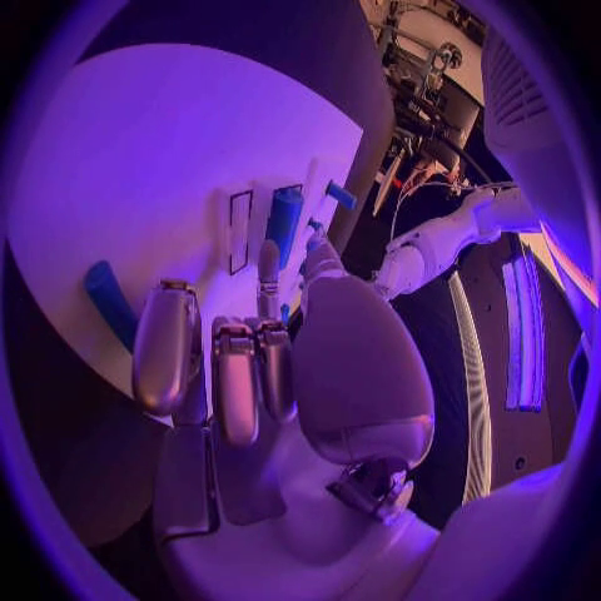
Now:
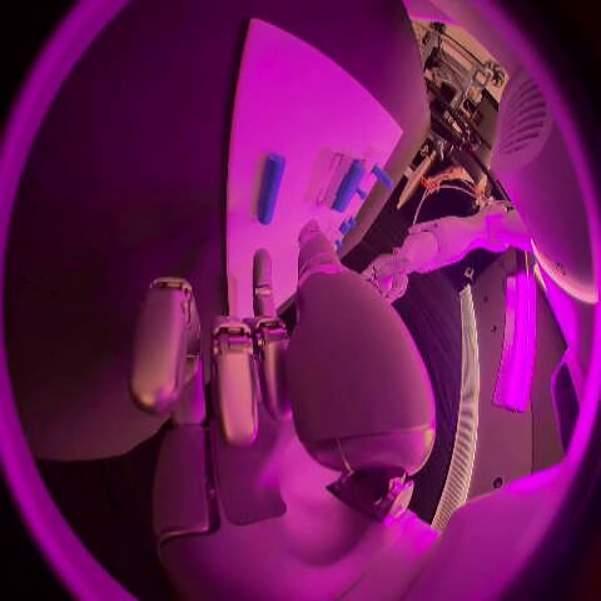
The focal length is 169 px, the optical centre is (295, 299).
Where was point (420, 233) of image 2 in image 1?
[399, 249]
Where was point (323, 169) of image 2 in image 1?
[227, 228]
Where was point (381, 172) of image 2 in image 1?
[341, 191]
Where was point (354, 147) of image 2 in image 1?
[285, 169]
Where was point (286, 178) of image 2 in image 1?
[159, 274]
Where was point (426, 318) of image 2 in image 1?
[420, 320]
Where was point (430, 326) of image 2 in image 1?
[425, 326]
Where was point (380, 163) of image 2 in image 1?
[338, 179]
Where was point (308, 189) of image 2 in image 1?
[217, 262]
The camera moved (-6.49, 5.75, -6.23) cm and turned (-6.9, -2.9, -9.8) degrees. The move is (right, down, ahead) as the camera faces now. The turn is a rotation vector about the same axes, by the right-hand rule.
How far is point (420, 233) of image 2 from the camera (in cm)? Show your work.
Same point in image 1: (399, 249)
Lens distortion: too large to triangulate
Depth ≈ 38.0 cm
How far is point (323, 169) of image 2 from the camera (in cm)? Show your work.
Same point in image 1: (227, 228)
Lens distortion: too large to triangulate
Depth ≈ 16.6 cm
